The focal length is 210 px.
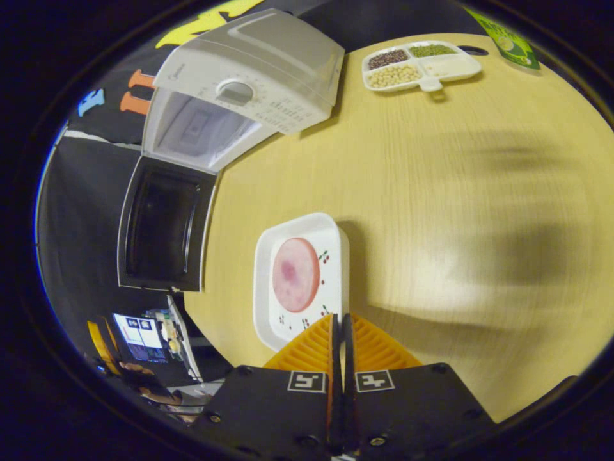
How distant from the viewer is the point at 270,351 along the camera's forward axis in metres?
0.25

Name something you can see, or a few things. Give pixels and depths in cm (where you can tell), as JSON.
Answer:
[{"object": "green bottle", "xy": [508, 48]}, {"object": "microwave", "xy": [249, 83]}, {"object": "square white plate", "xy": [300, 221], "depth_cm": 18.9}]

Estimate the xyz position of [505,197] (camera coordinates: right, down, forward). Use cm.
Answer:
(13.3, -2.7, 8.9)

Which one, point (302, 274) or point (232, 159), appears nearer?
point (302, 274)

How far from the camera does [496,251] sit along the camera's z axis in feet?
0.30

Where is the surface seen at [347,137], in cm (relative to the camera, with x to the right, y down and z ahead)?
(4.3, -12.1, 20.9)

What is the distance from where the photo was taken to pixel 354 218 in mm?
184

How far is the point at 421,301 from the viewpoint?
0.12m

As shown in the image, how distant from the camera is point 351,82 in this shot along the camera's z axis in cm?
22.6

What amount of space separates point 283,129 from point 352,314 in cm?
26.3

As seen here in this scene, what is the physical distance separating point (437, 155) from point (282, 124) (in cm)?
19.7

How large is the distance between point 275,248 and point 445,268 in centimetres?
17.9

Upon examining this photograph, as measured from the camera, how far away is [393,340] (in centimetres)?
9.6

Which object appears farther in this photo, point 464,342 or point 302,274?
point 302,274

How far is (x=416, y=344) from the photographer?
4.58 inches

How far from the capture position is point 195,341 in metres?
1.03

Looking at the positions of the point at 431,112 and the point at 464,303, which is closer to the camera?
the point at 464,303

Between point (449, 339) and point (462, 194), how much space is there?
0.12 metres
